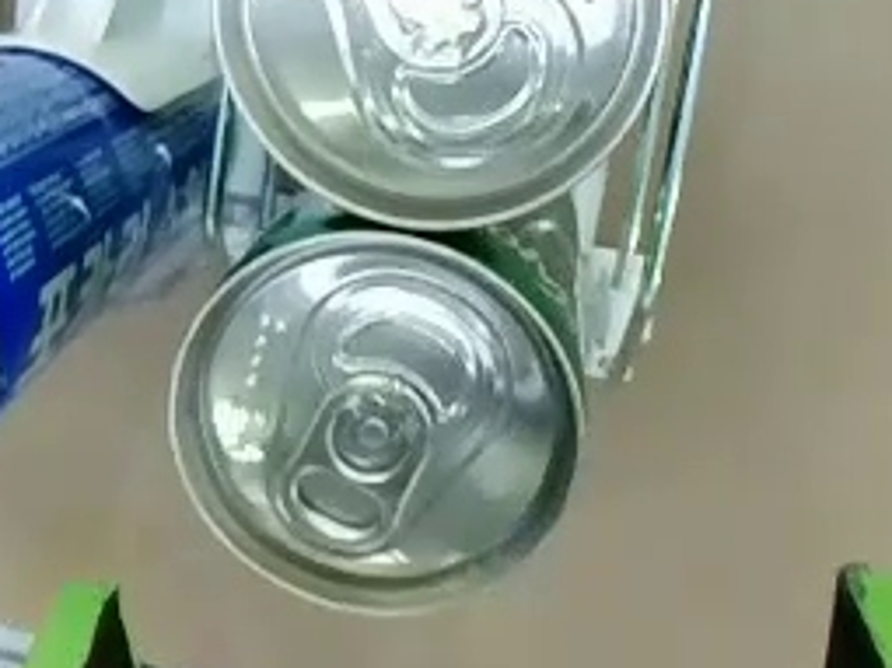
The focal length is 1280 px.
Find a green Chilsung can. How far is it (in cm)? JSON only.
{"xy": [376, 400], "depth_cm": 15.1}
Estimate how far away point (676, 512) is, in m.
0.310
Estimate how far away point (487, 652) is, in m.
0.323
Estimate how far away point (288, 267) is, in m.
0.148
